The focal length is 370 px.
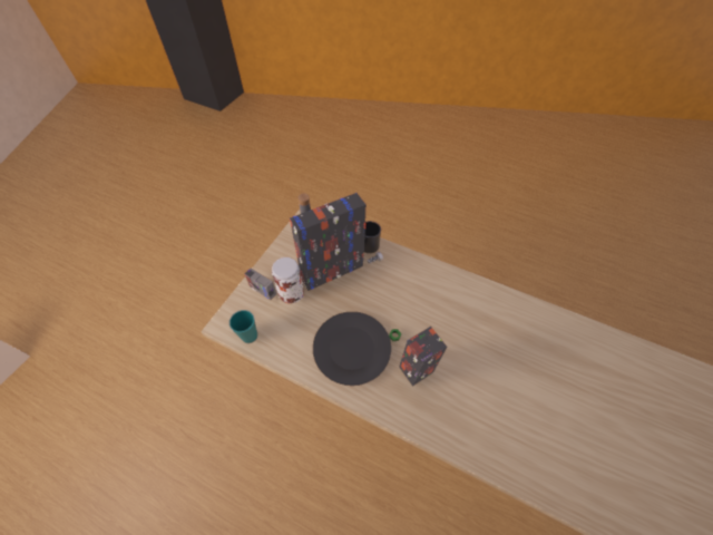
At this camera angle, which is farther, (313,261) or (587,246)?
(587,246)

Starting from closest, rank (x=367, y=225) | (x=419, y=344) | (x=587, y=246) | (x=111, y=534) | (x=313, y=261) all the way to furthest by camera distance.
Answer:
(x=419, y=344) → (x=313, y=261) → (x=367, y=225) → (x=111, y=534) → (x=587, y=246)

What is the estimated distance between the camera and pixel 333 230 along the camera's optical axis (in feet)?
3.322

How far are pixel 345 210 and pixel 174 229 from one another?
168.2 centimetres

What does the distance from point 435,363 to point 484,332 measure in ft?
0.797

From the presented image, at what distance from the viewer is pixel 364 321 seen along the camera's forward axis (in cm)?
111.2

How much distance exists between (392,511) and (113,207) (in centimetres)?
233.6

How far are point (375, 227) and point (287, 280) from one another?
1.225 feet

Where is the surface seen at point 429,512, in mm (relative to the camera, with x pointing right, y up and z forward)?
(287, -963, 1462)

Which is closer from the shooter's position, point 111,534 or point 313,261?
point 313,261

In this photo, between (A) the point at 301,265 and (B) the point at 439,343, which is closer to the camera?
(B) the point at 439,343

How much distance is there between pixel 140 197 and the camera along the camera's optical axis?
7.928ft

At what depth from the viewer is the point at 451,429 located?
3.127 feet

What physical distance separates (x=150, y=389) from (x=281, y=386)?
0.599m

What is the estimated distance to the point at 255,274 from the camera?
44.27 inches

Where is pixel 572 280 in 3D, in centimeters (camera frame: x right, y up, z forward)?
(121.8, -7.2, 209.8)

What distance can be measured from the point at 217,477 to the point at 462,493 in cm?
99.9

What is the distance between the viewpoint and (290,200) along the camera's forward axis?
2425 millimetres

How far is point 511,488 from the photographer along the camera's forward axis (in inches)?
34.65

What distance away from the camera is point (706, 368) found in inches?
41.60

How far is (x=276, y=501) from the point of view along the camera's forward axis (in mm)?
1476

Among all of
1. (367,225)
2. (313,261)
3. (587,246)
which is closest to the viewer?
(313,261)

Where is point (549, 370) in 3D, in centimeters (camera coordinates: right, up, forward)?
(54.4, -29.0, 104.6)
